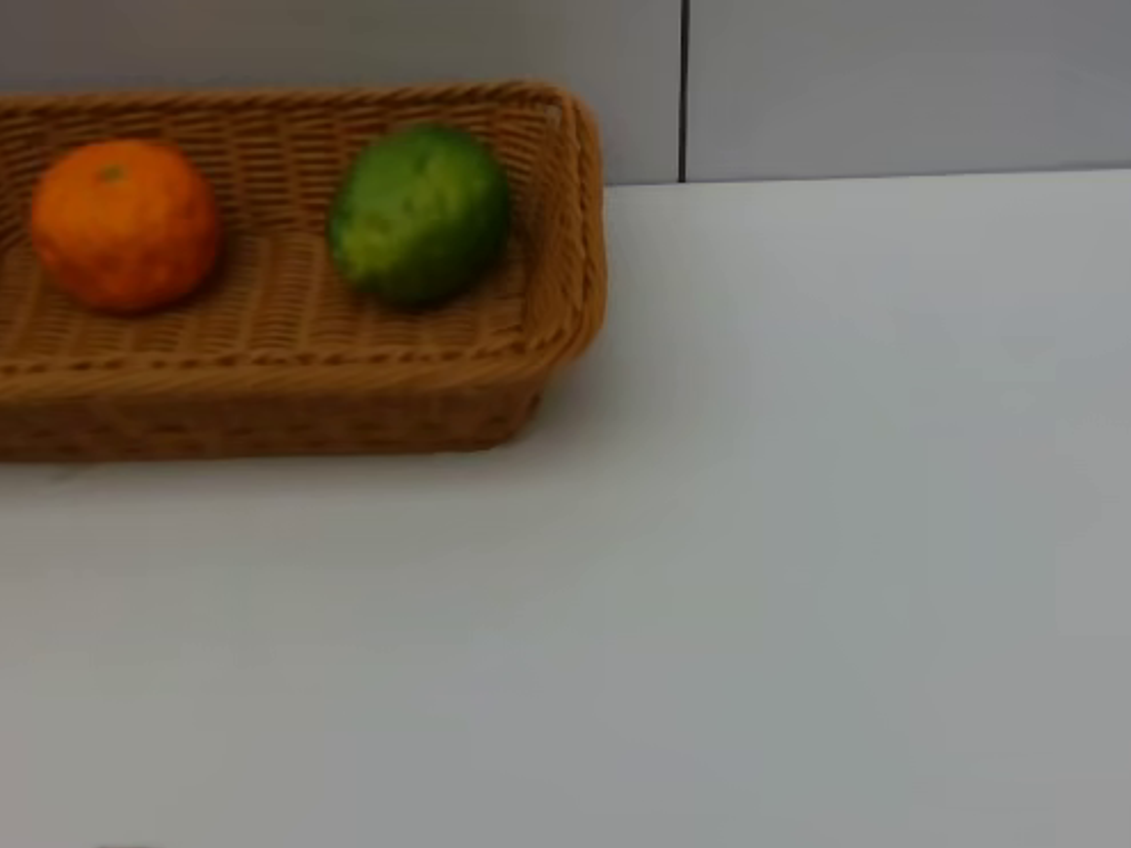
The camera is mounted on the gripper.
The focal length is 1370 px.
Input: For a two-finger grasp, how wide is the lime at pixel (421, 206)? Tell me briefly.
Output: Maybe 2.7 inches.
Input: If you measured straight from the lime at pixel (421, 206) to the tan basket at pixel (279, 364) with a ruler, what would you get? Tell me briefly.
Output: ~4.2 inches
